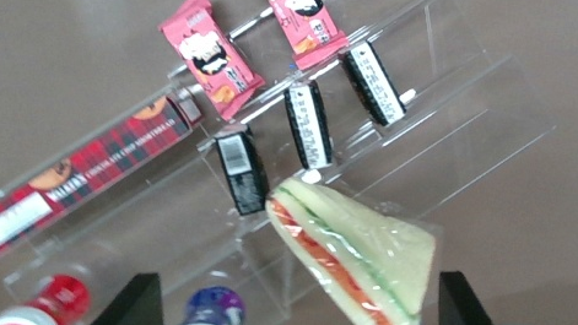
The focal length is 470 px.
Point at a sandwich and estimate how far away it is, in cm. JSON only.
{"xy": [354, 267], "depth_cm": 33.6}
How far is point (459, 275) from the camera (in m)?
0.134
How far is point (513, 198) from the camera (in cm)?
57.5
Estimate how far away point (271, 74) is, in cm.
53.9
